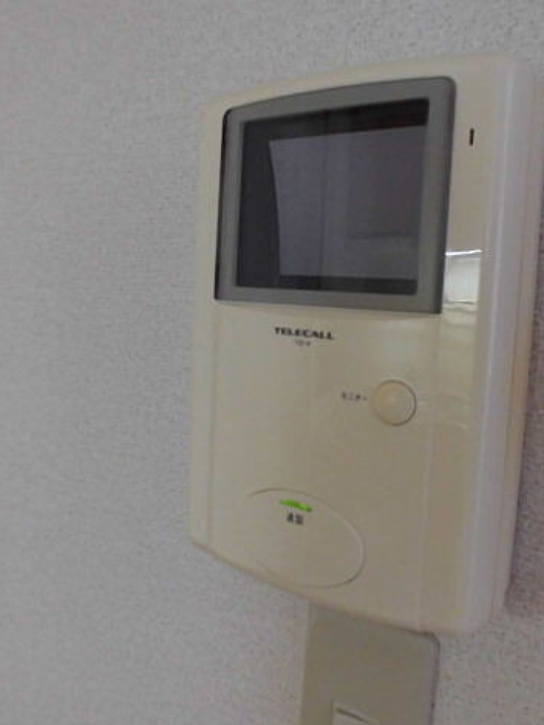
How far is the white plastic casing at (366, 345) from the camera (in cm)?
32.0
